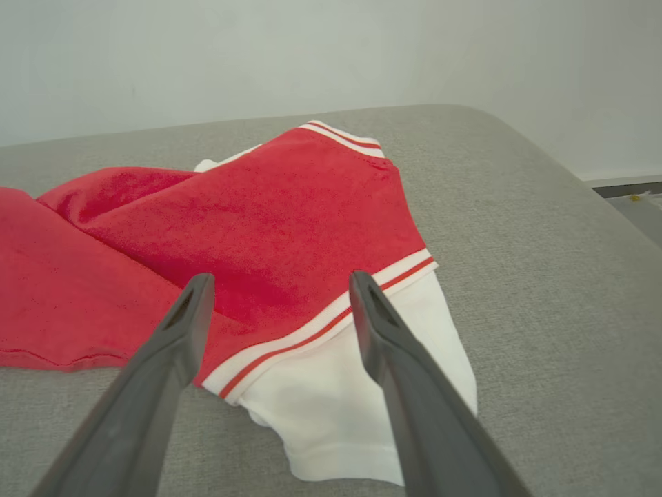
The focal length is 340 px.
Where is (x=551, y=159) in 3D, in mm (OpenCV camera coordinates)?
(231, -93, 385)

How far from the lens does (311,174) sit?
0.218 meters

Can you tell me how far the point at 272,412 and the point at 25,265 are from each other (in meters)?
0.180

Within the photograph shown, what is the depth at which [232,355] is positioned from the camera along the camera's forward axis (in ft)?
0.539

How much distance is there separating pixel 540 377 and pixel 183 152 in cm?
35.1

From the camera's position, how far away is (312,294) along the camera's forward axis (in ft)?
0.662

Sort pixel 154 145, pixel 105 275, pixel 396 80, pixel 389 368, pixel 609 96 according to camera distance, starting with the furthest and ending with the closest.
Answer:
pixel 609 96
pixel 396 80
pixel 154 145
pixel 105 275
pixel 389 368

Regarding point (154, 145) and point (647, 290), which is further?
point (154, 145)

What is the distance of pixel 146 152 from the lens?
0.341m

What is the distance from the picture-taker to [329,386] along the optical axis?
162 millimetres

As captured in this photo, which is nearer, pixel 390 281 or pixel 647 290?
pixel 390 281

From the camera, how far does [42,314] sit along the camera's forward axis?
0.176 metres

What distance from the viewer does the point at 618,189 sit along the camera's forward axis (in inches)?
36.86

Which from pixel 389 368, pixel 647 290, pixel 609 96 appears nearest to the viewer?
pixel 389 368

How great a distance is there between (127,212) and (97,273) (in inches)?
1.53

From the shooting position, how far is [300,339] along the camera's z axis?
7.30 inches

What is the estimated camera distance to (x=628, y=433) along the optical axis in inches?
7.05

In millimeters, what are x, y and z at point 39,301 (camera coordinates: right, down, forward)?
(-173, 31, 179)

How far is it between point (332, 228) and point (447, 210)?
0.398ft

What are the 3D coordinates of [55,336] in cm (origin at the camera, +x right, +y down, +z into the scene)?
(-15.5, 4.9, 17.0)

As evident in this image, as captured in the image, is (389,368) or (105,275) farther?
(105,275)

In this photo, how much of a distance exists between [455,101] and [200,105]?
45.5 centimetres

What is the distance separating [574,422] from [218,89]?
60.9 centimetres
